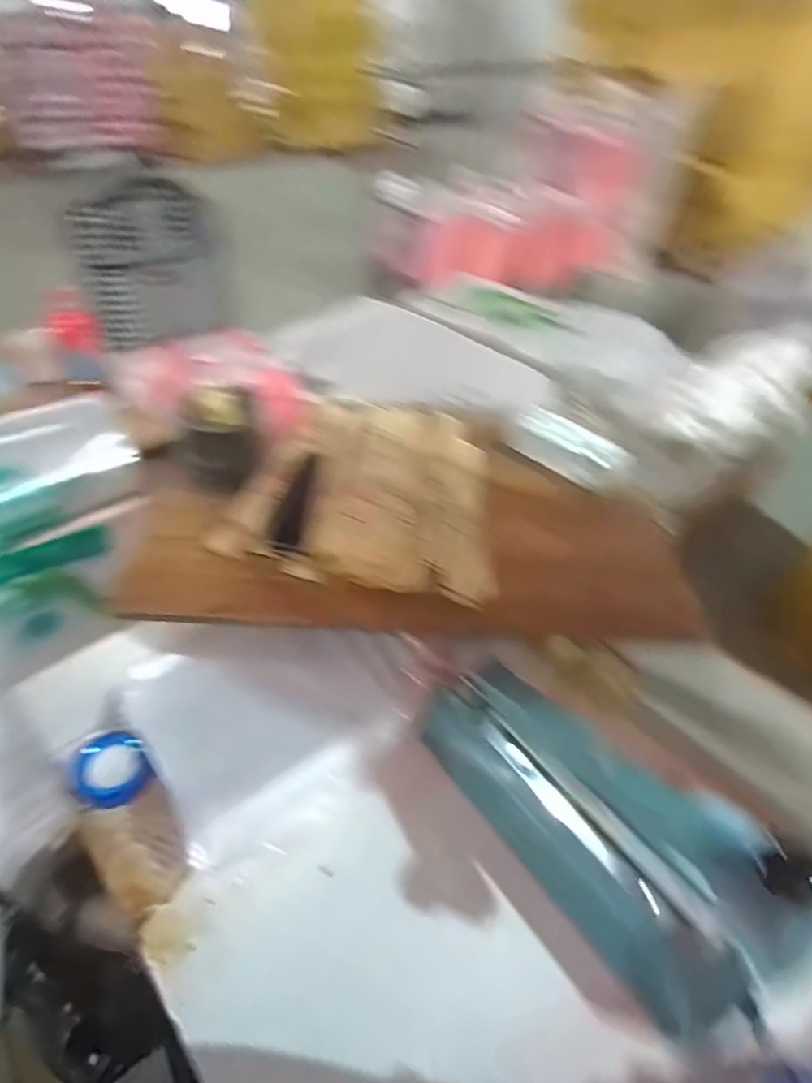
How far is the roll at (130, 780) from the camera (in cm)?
56.0
